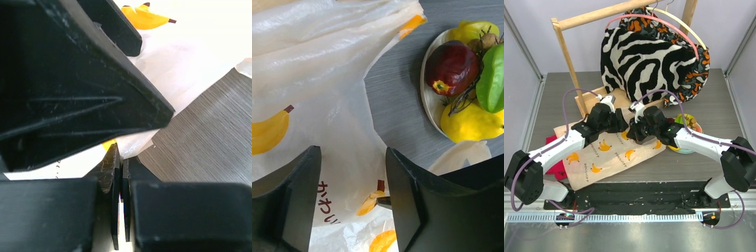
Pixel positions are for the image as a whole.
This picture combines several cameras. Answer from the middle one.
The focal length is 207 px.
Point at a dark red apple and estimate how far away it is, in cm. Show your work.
Position in the image: (451, 68)
Endpoints: (432, 87), (470, 49)
Span in pixels = √((470 - 432)² + (87 - 49)²) = 54 px
Physical span ≈ 7.3 cm
Distance = focal length · physical span / span in pixels = 207 · 7.3 / 54 = 28.0 cm
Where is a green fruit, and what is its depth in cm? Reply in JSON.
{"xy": [500, 73], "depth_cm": 27.5}
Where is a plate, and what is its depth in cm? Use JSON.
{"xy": [428, 100], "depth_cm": 33.9}
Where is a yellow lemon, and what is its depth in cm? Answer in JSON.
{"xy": [475, 123], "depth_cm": 30.3}
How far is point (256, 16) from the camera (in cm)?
16.8
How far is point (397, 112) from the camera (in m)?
0.326
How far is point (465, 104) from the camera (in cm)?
31.5
